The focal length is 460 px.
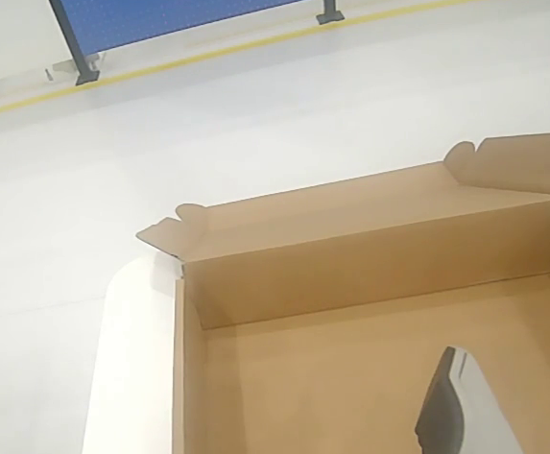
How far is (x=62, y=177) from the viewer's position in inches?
85.83

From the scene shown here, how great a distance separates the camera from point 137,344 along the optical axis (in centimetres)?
40.0

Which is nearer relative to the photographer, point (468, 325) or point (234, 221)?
point (468, 325)

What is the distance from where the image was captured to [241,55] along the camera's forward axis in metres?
2.87

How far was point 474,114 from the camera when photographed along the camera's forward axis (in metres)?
2.06

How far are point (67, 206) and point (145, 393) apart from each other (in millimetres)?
1825

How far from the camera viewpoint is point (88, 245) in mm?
1766

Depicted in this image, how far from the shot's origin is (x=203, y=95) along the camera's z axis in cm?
256.5

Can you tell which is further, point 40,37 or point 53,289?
point 40,37

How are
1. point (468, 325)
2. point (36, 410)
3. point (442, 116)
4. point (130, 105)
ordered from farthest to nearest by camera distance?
point (130, 105) > point (442, 116) > point (36, 410) > point (468, 325)

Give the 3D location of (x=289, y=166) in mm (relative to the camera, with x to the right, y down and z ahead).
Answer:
(54, -235, 1952)

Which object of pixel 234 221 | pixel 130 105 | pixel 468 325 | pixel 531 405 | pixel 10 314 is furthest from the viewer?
pixel 130 105

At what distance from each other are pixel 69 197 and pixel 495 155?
189.9 cm

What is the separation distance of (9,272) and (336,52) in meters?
2.00

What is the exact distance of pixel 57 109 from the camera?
9.079 feet

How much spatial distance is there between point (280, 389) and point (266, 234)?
160 millimetres

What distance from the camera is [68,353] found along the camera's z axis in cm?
135.9

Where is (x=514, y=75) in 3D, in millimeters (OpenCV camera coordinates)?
(1028, -638, 2251)

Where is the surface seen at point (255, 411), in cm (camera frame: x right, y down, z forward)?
(-1.3, 14.1, 33.8)

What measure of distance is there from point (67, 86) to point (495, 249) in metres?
3.15

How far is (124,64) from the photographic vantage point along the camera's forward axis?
306.8cm

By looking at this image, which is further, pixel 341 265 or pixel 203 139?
pixel 203 139

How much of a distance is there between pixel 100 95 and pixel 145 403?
9.108 feet
